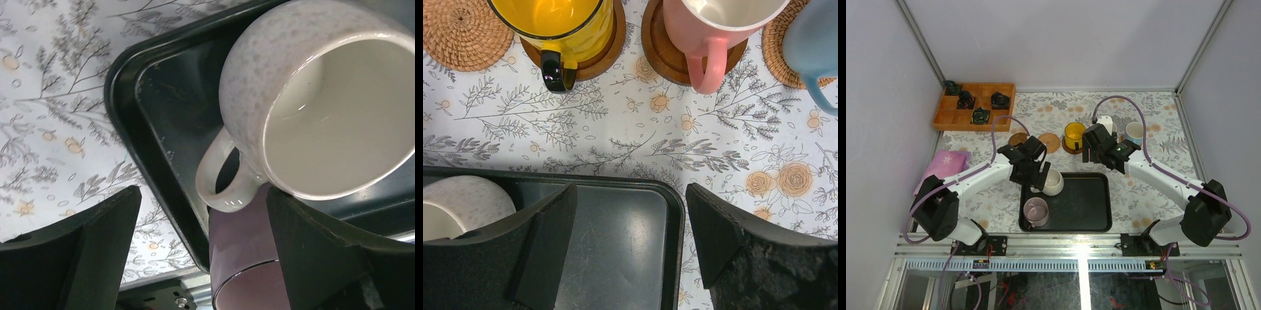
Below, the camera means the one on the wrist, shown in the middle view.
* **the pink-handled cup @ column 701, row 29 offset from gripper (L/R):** Right by 4.6 centimetres.
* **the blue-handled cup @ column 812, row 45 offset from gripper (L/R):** Right by 15.2 centimetres.
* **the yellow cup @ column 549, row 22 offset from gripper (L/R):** Left by 8.3 centimetres.
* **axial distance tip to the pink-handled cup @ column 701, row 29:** 9.3 centimetres.
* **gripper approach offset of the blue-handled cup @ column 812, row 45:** 12.8 centimetres.
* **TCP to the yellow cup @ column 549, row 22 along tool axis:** 18.5 centimetres.
